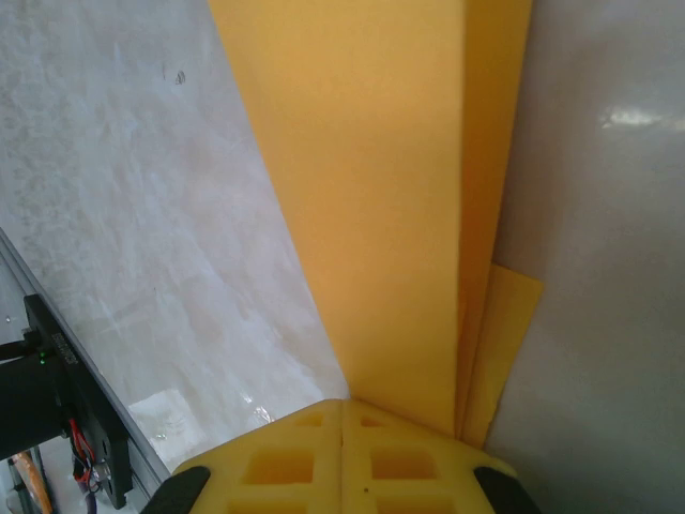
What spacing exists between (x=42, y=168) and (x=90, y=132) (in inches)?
3.97

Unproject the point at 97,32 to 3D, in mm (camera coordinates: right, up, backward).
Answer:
(-86, 80, -146)

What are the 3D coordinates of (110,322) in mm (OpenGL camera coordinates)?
(-117, -31, -210)

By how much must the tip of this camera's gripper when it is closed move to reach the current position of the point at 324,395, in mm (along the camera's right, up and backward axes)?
(-5, 4, -5)

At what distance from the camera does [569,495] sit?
0.06m

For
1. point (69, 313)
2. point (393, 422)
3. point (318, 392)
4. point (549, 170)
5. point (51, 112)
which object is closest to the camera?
point (549, 170)

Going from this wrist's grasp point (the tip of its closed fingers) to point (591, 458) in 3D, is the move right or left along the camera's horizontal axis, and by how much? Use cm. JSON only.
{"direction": "right", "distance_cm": 3.4}

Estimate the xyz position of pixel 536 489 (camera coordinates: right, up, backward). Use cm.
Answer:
(3.0, -3.6, -6.5)

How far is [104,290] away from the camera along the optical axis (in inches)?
8.10

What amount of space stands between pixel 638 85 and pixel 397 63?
0.087ft

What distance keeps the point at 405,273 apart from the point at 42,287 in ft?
1.16

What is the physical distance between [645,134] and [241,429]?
0.13 meters

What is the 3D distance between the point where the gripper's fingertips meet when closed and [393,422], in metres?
0.02

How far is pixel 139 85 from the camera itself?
13.1 centimetres

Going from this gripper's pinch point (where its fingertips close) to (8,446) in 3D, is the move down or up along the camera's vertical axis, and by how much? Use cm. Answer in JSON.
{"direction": "down", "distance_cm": 8.1}

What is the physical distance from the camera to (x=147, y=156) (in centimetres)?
13.9

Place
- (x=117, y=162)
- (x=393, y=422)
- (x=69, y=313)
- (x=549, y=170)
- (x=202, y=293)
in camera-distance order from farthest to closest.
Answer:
(x=69, y=313)
(x=117, y=162)
(x=202, y=293)
(x=393, y=422)
(x=549, y=170)

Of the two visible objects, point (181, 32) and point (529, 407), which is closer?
point (529, 407)

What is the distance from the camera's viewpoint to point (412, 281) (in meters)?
0.06

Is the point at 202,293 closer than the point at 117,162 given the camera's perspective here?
Yes

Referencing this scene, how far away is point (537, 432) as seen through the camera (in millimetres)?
63

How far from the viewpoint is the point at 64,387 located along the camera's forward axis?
276 mm

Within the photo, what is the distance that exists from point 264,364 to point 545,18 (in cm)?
9.7

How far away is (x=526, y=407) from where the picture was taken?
0.06 meters

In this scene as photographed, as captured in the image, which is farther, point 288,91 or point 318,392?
point 318,392

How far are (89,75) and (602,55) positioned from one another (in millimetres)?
176

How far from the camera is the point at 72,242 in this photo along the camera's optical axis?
23.1 centimetres
